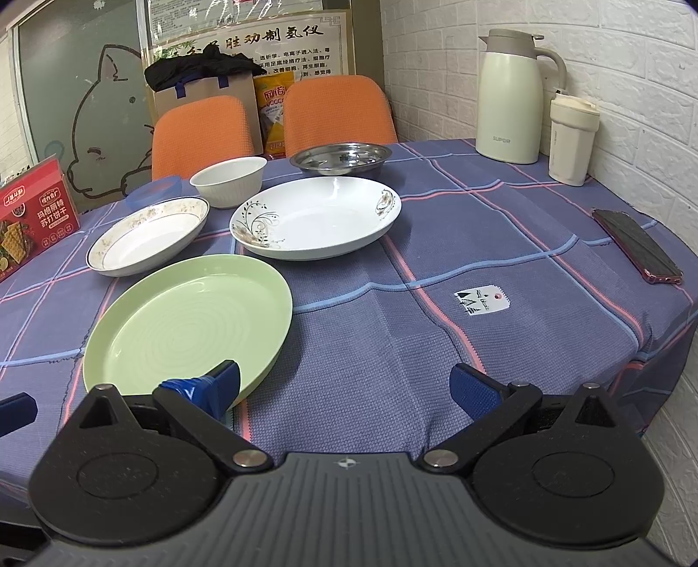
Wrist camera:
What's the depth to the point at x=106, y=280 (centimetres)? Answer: Maybe 30.6 centimetres.
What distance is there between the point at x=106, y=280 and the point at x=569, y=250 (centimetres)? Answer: The distance is about 51.6 centimetres.
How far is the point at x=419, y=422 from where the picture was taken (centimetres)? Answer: It's 16.3 centimetres away.
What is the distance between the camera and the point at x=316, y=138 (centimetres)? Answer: Looks like 95.4 centimetres.
